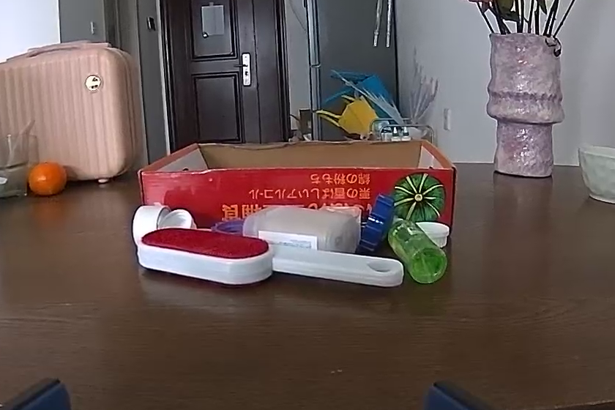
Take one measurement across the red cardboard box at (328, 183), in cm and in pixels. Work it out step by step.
True size ≈ 32.8 cm
Endpoints: (140, 185), (455, 182)
Size in pixels = sqrt((455 - 140)^2 + (185 - 182)^2) = 315 px
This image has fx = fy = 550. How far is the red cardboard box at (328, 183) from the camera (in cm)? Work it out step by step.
Distance from the camera = focal length * true size / size in pixels = 550 * 32.8 / 315 = 57.3 cm
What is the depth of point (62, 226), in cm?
65.9
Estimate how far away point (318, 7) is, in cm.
317.0
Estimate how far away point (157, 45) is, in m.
4.88
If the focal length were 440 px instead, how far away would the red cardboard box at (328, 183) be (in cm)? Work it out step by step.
Distance from the camera = focal length * true size / size in pixels = 440 * 32.8 / 315 = 45.8 cm
